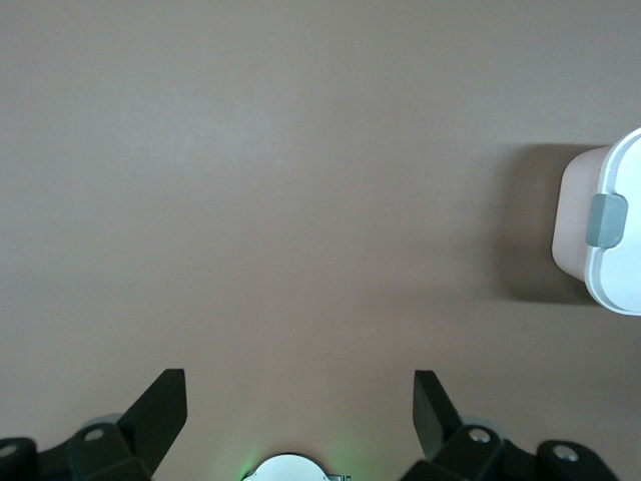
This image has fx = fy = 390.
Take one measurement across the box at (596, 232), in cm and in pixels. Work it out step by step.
True size ≈ 21.3 cm
Edge pixels: (596, 148), (596, 300)
Size in pixels = 300 − 148 = 152 px
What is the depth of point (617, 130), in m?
0.601
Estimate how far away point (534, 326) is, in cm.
65.7
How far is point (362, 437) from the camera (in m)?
0.702
